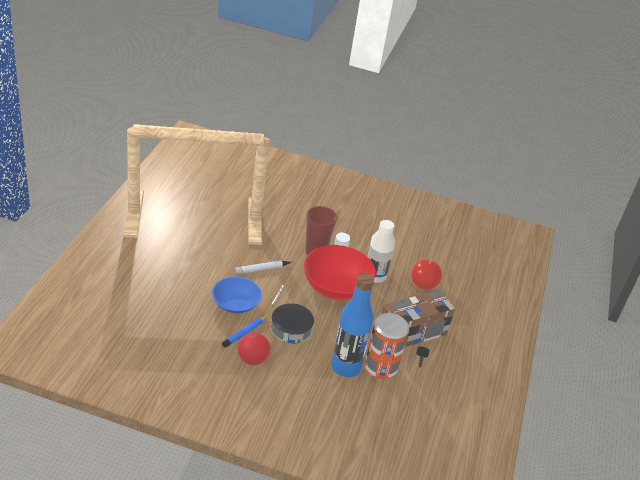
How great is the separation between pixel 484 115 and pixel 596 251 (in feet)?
3.316

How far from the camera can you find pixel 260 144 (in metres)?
1.862

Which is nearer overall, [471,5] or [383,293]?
[383,293]

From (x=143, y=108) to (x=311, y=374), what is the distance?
2.486m

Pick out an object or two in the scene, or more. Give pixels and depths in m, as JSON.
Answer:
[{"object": "box", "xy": [423, 316], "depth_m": 1.735}, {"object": "bottle", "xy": [382, 249], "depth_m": 1.851}]

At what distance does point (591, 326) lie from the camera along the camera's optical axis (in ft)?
10.447

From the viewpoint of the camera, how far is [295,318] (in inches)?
68.68

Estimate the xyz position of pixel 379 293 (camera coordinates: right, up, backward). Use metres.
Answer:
(0.127, -0.114, -1.885)

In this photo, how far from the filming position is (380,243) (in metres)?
1.847

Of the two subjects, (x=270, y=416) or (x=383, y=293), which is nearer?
(x=270, y=416)

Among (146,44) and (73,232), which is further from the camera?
(146,44)

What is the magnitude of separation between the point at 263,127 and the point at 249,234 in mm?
2008

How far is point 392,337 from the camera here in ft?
5.316

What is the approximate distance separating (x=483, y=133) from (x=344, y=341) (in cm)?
266.9

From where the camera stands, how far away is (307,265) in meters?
1.865

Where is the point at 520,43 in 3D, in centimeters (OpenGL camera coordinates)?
(111.5, 109.3, -490.2)

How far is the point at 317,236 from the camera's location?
1.894 meters

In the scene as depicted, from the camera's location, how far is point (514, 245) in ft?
6.808
